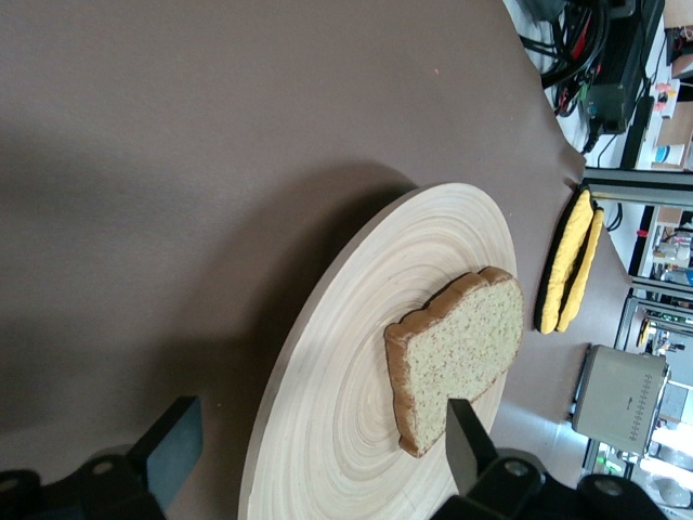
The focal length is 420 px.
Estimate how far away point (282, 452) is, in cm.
20.4
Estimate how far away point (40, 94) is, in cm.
13.0
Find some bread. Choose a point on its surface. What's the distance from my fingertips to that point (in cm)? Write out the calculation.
Where the fingertips would meet: pixel (323, 423), depth: about 16.4 cm
Bread: pixel (461, 352), depth: about 32.6 cm
Ahead = object depth - fingertip depth = 32.6 - 16.4 = 16.2 cm
Right of the fingertips: about 9.7 cm
Down from the fingertips: about 0.6 cm
Straight-line distance = sqrt(ahead^2 + right^2 + down^2) = sqrt(16.2^2 + 9.7^2 + 0.6^2) = 18.9 cm
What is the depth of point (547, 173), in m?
0.543
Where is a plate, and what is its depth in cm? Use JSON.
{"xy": [358, 326], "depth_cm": 25.3}
